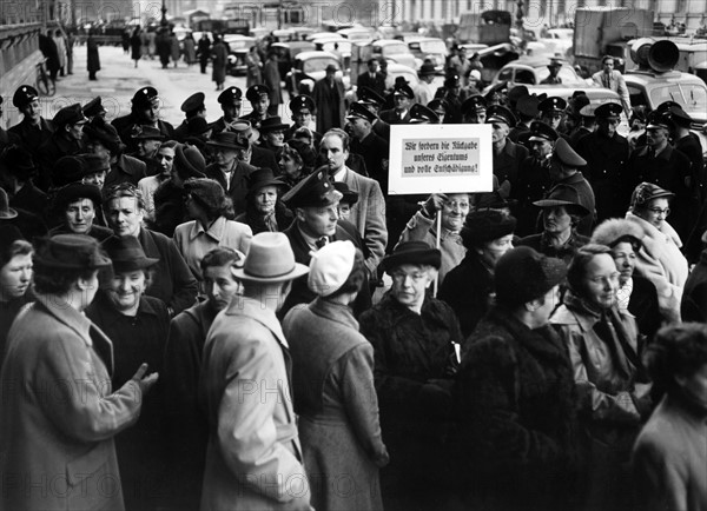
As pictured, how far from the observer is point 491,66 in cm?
3056

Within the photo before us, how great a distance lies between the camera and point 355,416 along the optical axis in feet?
15.1

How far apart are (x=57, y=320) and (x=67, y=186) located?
1.54m

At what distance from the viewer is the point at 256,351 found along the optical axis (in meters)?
4.26

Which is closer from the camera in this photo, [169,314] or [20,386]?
[20,386]

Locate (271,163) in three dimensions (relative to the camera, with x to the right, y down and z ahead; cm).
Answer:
(-71, -80, 937)

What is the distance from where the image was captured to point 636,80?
17.3 m

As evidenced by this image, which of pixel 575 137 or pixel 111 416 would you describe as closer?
pixel 111 416

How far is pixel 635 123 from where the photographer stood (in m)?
12.6

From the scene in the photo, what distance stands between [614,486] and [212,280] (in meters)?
2.05

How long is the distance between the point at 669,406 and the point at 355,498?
143cm

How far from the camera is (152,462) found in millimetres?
5172

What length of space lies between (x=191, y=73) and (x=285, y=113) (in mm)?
8422

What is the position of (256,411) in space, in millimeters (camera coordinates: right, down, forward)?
(-379, 609, 4211)

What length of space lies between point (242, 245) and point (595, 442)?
2.11m

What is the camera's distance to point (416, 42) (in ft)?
115

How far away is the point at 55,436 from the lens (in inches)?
177

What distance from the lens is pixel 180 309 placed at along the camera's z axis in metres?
5.56

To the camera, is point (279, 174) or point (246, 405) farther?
point (279, 174)

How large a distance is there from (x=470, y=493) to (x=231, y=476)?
1202 mm

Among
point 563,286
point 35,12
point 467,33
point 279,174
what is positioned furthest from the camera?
point 467,33

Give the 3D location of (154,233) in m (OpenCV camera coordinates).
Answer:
(-1.07, -0.12, 5.82)

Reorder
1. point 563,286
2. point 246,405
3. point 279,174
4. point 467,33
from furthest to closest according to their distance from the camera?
point 467,33 > point 279,174 > point 563,286 > point 246,405
